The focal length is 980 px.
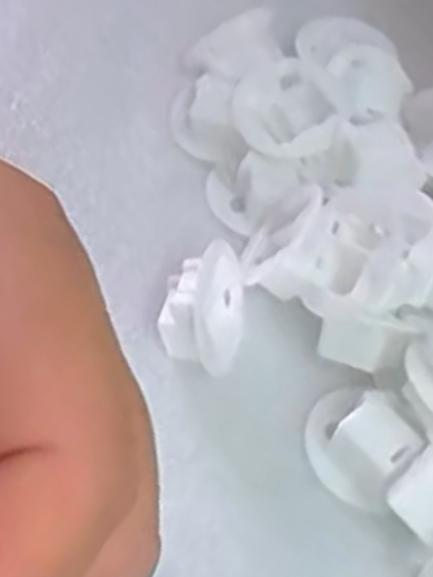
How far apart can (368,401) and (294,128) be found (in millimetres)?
87

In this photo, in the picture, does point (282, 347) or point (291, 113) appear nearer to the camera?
point (282, 347)

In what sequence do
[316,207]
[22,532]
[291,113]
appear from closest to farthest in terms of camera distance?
[22,532]
[316,207]
[291,113]

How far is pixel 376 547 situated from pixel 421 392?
3.8 centimetres

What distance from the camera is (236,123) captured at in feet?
0.939

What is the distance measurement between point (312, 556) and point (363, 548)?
1.2 centimetres

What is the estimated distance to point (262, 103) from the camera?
290mm

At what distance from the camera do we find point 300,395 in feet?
0.835

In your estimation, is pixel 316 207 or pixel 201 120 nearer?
pixel 316 207

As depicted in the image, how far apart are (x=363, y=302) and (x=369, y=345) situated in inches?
0.47

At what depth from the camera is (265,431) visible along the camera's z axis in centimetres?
24.8

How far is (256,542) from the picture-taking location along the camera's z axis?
0.231 m

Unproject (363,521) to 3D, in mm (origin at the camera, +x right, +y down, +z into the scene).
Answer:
(34, 55, 238)

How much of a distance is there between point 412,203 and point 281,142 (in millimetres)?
47

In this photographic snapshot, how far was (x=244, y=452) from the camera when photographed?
0.244 metres

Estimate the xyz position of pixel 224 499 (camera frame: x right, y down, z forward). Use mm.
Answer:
(2, 50, 236)

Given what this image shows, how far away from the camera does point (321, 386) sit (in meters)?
0.257

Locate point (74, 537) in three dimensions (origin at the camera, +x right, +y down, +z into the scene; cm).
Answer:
(-1.7, 3.0, 11.8)

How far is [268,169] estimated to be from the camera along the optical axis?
281mm

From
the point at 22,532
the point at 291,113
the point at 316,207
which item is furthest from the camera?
the point at 291,113

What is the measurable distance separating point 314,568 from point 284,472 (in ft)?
0.079

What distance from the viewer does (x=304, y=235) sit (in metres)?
0.258
